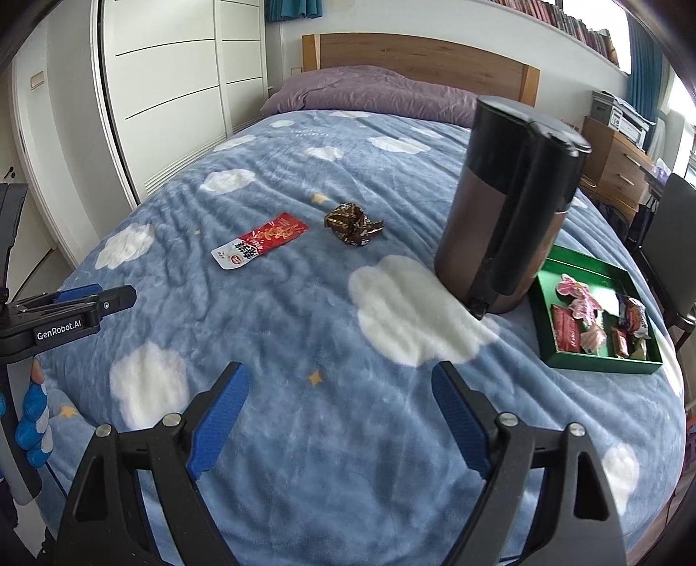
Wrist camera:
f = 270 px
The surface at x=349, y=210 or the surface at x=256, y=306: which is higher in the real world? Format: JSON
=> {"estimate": "surface at x=349, y=210"}
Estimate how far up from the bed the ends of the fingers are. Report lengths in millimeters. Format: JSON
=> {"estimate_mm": 118}
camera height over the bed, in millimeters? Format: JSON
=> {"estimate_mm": 240}
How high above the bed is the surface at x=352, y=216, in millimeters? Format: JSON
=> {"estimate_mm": 43}
